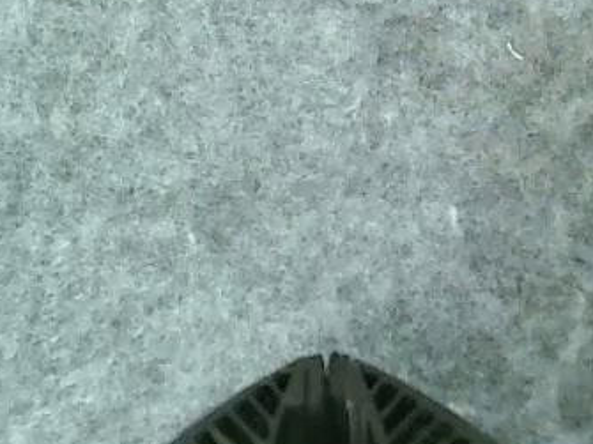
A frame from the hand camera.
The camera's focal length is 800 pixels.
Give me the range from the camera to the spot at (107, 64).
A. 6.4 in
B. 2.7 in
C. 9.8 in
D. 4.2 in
A.
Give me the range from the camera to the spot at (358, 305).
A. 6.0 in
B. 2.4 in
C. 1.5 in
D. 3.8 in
A.
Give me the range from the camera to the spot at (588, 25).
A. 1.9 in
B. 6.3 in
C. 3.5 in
B.
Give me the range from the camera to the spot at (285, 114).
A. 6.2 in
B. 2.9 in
A.
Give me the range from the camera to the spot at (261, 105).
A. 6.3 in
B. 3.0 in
A.
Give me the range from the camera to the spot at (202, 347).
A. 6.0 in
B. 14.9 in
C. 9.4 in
A.
